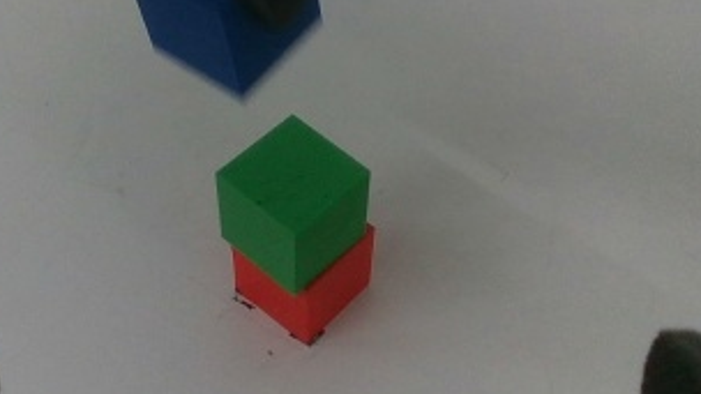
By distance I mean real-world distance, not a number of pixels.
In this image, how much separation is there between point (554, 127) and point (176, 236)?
0.224 m

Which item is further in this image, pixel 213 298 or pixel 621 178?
pixel 621 178

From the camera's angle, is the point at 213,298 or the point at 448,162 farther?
the point at 448,162

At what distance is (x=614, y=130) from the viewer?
1.988ft

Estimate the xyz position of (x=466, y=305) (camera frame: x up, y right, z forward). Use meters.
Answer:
(-0.053, 0.057, 0.525)

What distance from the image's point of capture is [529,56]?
642mm

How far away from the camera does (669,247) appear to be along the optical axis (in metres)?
0.554

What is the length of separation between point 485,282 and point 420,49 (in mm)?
174

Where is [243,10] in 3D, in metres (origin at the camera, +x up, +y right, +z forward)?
(0.063, -0.036, 0.345)

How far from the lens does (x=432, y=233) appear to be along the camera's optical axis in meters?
0.552

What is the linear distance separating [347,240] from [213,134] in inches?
6.00

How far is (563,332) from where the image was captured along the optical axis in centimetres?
51.8

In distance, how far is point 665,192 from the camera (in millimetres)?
578

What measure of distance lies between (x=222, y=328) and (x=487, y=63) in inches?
9.53

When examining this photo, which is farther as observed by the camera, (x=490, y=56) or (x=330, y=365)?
(x=490, y=56)

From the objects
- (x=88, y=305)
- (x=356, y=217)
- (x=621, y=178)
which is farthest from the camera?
(x=621, y=178)

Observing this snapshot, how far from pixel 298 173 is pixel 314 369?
105 mm

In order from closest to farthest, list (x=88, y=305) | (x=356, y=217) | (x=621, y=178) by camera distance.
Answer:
(x=356, y=217) < (x=88, y=305) < (x=621, y=178)

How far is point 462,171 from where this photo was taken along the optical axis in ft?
1.905

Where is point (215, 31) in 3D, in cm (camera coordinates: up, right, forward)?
(5.6, -4.6, 34.9)

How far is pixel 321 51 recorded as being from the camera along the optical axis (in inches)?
25.13

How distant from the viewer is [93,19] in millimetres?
649

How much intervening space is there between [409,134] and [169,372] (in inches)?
7.76
